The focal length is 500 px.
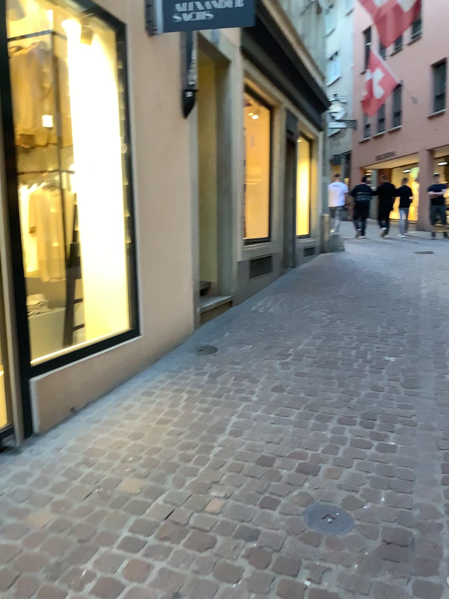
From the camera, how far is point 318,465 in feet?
7.71

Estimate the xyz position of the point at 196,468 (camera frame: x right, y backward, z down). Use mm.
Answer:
(-128, -2359, 828)

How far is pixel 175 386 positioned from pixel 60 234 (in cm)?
176

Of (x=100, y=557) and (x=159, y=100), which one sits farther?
(x=159, y=100)

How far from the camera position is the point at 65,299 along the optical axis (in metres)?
3.84

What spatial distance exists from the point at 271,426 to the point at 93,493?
1050 millimetres

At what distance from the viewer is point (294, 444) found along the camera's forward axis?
101 inches

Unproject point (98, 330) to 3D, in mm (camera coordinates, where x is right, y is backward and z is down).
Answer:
(-960, -3816, 283)

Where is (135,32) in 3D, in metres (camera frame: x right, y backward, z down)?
(-0.67, -3.77, -1.97)

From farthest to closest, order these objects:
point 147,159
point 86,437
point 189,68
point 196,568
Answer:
1. point 189,68
2. point 147,159
3. point 86,437
4. point 196,568

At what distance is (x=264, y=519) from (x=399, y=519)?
20.9 inches

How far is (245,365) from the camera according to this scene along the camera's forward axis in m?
3.88

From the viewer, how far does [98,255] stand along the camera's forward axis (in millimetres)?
3736

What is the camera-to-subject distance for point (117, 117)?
3.53m

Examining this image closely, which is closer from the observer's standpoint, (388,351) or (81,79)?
(81,79)

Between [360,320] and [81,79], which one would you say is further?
[360,320]

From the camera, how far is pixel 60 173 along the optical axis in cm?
438

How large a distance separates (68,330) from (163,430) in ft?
4.93

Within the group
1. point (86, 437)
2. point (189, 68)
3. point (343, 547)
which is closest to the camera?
point (343, 547)

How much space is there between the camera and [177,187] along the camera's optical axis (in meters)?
4.34

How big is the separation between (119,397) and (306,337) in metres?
1.96

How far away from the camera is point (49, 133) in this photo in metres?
4.22

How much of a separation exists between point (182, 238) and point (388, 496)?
2981 millimetres
